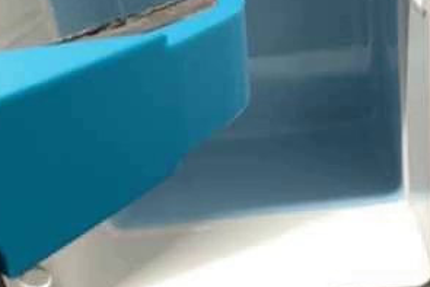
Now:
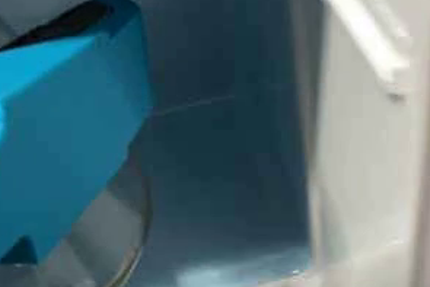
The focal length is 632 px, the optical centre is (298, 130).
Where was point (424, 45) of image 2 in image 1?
out of view
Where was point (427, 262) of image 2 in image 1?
out of view
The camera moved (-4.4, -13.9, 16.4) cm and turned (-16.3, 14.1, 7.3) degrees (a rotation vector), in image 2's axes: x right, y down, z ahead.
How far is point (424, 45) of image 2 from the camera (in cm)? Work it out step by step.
In image 1: out of view, so can't triangulate
Depth by eye ≈ 10.7 cm
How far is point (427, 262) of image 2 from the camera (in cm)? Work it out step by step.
In image 1: out of view, so can't triangulate
Depth by eye ≈ 15.0 cm
